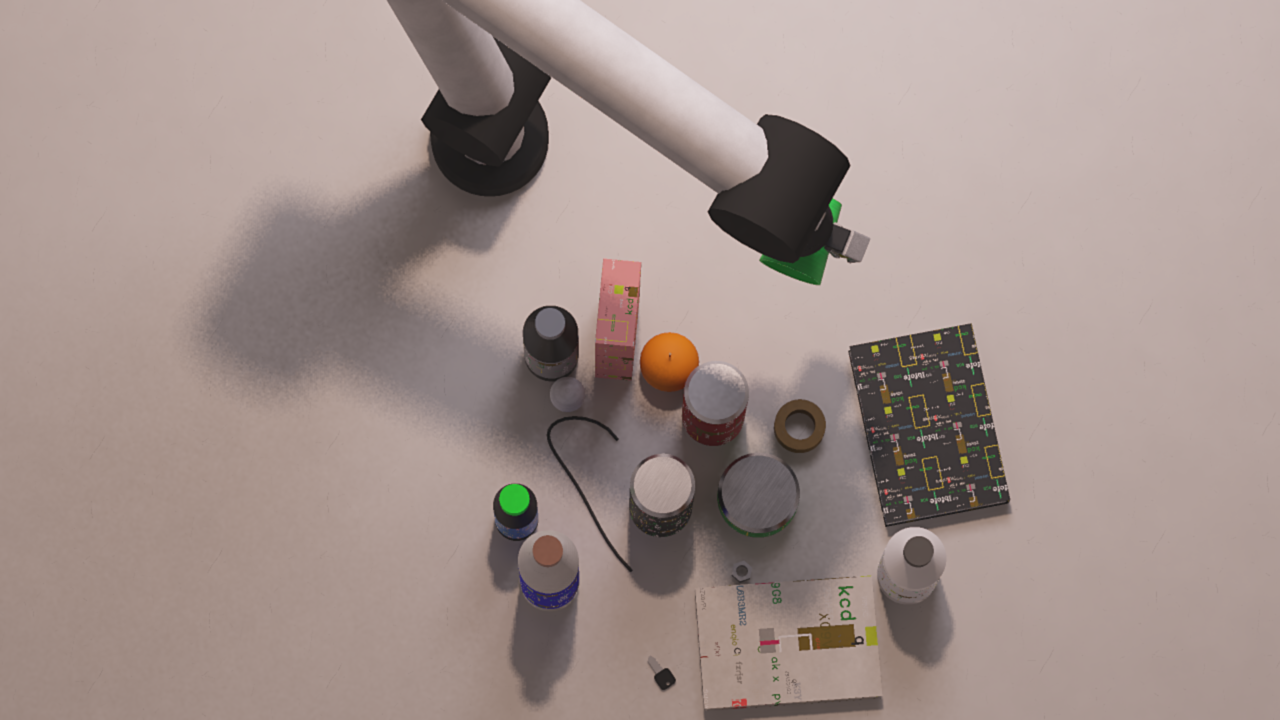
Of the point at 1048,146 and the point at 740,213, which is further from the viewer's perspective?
the point at 1048,146

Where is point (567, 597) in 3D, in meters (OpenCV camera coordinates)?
(-0.074, 0.243, 3.840)

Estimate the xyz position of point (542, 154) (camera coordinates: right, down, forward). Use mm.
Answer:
(-103, -217, 3963)

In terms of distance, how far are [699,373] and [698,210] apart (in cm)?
23.8

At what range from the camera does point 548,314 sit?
3.806 m

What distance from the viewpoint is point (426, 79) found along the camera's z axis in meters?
4.013

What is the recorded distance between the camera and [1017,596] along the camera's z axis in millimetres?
3898

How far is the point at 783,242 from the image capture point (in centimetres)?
344.3

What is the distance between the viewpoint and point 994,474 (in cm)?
390.3

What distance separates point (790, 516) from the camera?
152.78 inches

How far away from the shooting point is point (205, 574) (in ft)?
12.772

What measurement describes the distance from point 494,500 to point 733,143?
1.849 feet

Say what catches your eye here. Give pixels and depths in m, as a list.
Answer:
- bottle [911, 565]: 3.767 m
- book [788, 643]: 3.864 m

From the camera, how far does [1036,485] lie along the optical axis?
3.924 meters

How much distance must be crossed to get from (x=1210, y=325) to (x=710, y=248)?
1.751ft

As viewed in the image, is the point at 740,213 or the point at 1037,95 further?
the point at 1037,95

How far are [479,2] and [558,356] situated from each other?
1.774 ft
